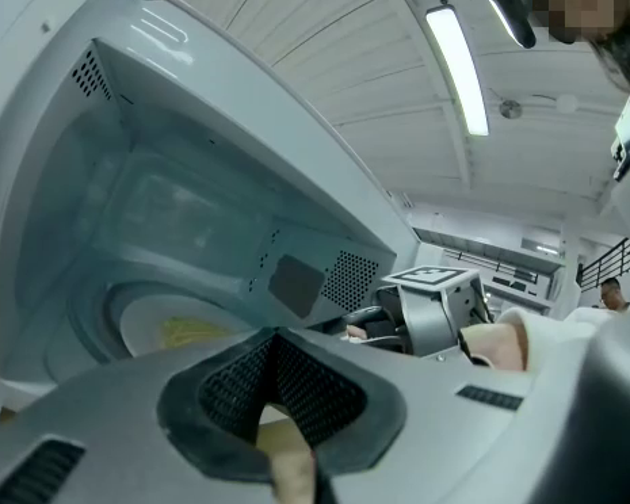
The spot at pixel (x=427, y=105) and the spot at pixel (x=453, y=187): which is further from the camera?
The spot at pixel (x=453, y=187).
For the spot at pixel (x=320, y=69) and the spot at pixel (x=206, y=352), whose distance to the camera is larger?
The spot at pixel (x=320, y=69).
please estimate depth for the spot at pixel (x=411, y=76)
Approximately 1.61 m.
